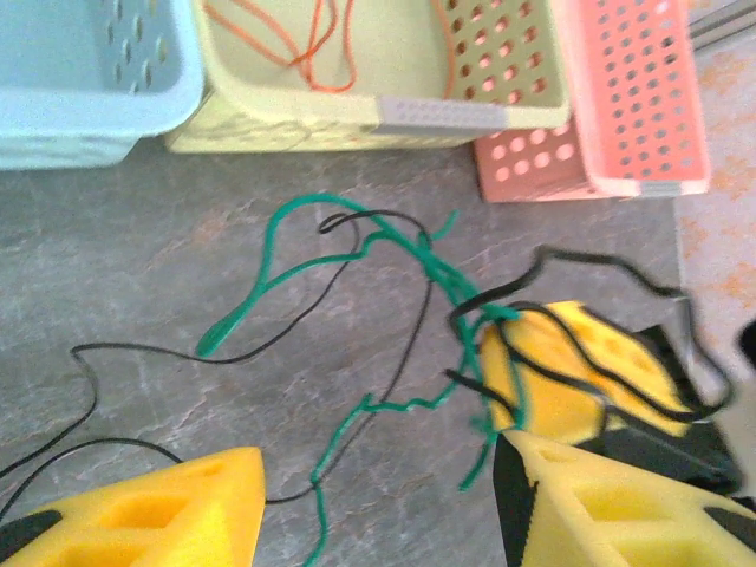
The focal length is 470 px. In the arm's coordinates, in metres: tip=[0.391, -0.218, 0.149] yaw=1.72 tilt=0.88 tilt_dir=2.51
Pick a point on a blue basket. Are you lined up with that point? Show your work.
Blue basket: at (100, 73)
Where the gripper would land if it went straight down: (178, 399)
Offset right in the image ~ -0.038 m
Offset up in the image ~ 0.131 m
Image right, in the arm's axes = (cos(yaw), sin(yaw)) = (cos(1.72), sin(1.72)) = (-0.149, 0.989)
Image up, in the arm's axes = (-sin(yaw), cos(yaw)) = (-0.989, -0.149)
Move = offset right * image right + offset up * image up = -0.038 * (-0.149, 0.989) + 0.131 * (-0.989, -0.149) = (-0.124, -0.057) m
New position = tip + move = (0.391, -0.218) + (-0.124, -0.057) = (0.267, -0.275) m
Distance to move = sqrt((-0.124)**2 + (-0.057)**2) = 0.136 m
Lined up (within 0.02 m)? 0.136 >= 0.02, so no
